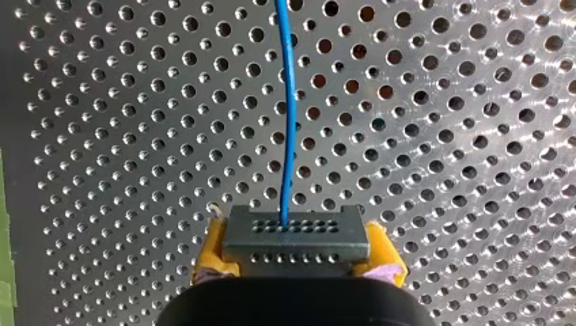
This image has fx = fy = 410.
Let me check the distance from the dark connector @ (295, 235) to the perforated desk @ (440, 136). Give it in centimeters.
Close to 16.5 centimeters.
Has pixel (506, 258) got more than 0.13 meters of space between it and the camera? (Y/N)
Y.
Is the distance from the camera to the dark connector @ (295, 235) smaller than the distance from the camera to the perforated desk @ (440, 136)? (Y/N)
Y.
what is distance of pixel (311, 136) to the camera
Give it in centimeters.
25.9 centimeters.
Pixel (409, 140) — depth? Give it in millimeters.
251 millimeters or so.
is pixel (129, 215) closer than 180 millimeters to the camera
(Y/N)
N.
